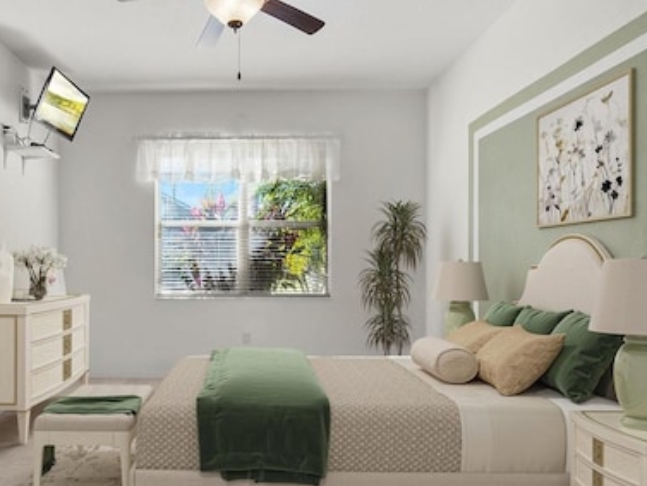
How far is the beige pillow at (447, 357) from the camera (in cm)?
350.2
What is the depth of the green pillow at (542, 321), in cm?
359.6
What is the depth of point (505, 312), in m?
4.107
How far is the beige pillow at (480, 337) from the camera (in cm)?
397.5
